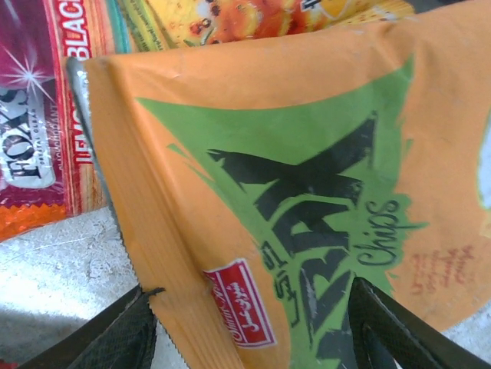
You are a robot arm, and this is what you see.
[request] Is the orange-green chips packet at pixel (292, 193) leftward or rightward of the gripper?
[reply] right
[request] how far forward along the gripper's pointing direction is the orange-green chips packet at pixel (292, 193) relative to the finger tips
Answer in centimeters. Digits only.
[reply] 1.3
